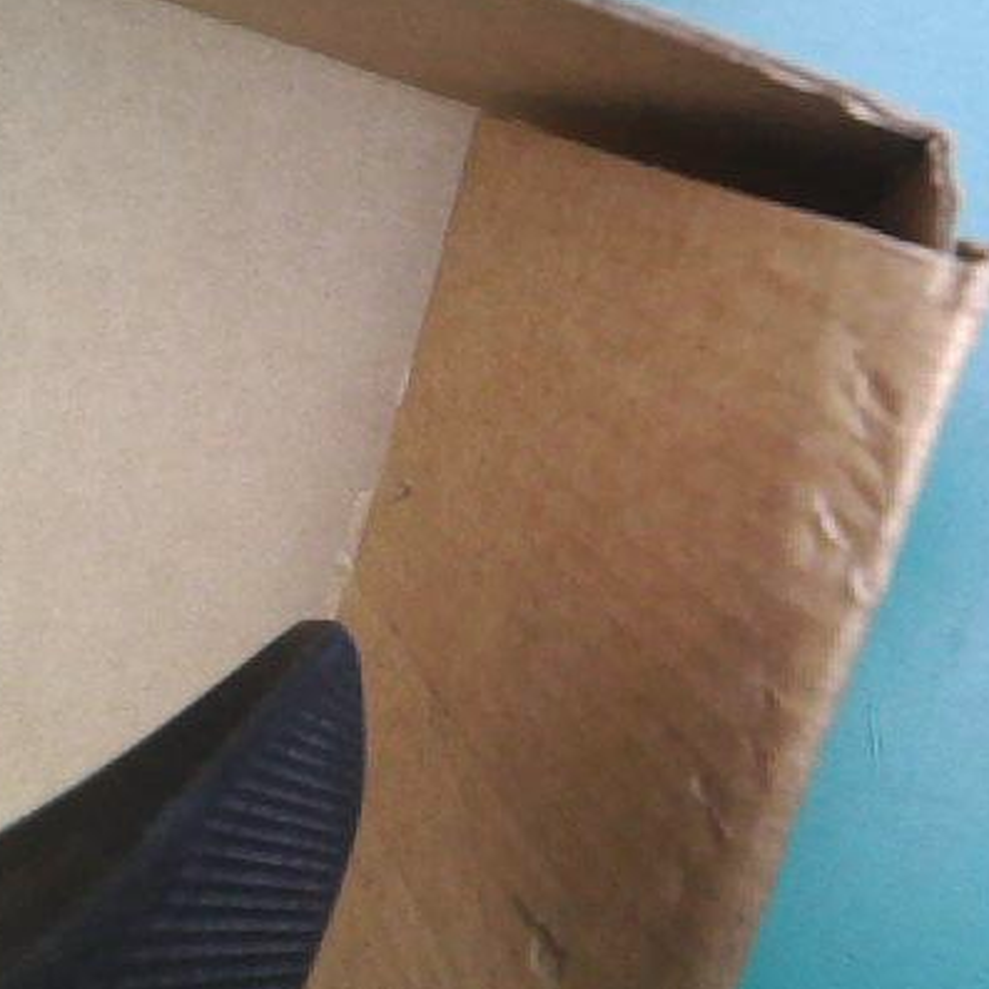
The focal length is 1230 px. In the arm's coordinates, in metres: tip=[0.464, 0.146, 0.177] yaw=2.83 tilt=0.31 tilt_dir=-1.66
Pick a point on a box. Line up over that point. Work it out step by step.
Box: at (350, 267)
Spot straight below the gripper: (690, 714)
Offset right in the picture ≈ -0.062 m
Offset up in the picture ≈ 0.046 m
Picture right, in the arm's axes = (cos(yaw), sin(yaw)) = (cos(2.83), sin(2.83)) = (-0.952, 0.307)
Picture up, in the arm's axes = (-sin(yaw), cos(yaw)) = (-0.307, -0.952)
Move = offset right × picture right + offset up × picture up = -0.062 × (-0.952, 0.307) + 0.046 × (-0.307, -0.952) = (0.045, -0.063) m
Goal = tip + move = (0.464, 0.146) + (0.045, -0.063) = (0.509, 0.083) m
Distance to move = √(0.045² + (-0.063)²) = 0.077 m
Lined up to begin with (within 0.02 m)? 0.077 ≥ 0.02, so no
